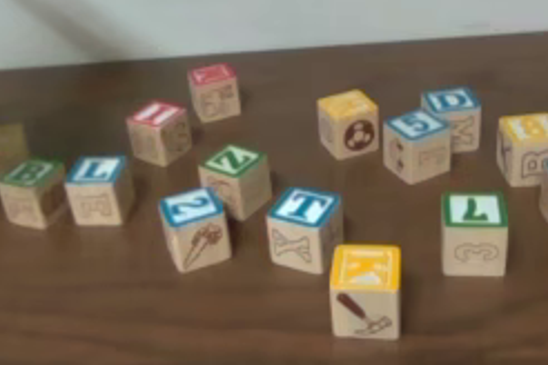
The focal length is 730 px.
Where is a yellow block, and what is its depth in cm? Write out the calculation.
Location: (364, 263)
Edges: (333, 268), (399, 268)
Apparent size = 399 - 333 = 66 px
Physical size: about 2.9 cm
Depth = focal length * physical size / apparent size = 730 * 2.9 / 66 = 32.1 cm
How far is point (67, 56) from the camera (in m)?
0.646
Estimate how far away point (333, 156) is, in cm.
46.2
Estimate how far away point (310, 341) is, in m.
0.329
